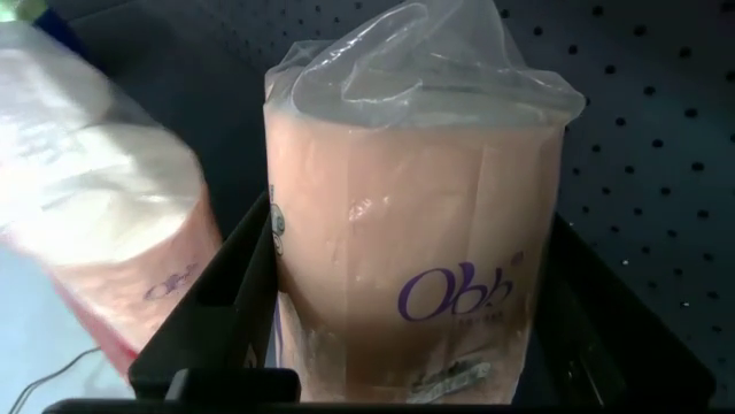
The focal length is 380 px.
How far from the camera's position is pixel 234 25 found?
504mm

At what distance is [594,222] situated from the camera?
30.0 centimetres

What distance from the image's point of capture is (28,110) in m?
0.172

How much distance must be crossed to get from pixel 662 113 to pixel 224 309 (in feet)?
0.922

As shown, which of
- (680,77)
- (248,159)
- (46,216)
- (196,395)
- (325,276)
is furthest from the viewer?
(248,159)

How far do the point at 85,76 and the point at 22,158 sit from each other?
7.6 cm

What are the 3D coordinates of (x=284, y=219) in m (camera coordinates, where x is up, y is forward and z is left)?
(-0.002, 0.085, 0.017)

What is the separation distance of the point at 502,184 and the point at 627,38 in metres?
0.229

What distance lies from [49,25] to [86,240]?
37.6 cm

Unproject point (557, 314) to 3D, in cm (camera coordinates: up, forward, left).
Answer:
(-2.5, 9.1, -4.7)

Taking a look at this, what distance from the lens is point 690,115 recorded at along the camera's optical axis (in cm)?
23.0

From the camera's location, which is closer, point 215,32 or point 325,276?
point 325,276

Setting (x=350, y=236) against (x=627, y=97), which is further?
(x=627, y=97)

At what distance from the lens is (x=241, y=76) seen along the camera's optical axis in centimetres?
51.8

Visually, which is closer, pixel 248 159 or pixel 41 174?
pixel 41 174

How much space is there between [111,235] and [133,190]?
0.021 metres

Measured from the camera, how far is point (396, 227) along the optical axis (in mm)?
75

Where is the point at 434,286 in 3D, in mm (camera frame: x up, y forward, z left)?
(-17, 81, -16)

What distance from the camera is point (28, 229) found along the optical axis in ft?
0.474

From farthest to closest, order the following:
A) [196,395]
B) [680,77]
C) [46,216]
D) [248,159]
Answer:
[248,159]
[680,77]
[46,216]
[196,395]

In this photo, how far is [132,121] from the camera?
19.9cm

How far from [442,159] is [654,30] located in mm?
236

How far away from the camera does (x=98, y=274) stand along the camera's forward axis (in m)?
0.157
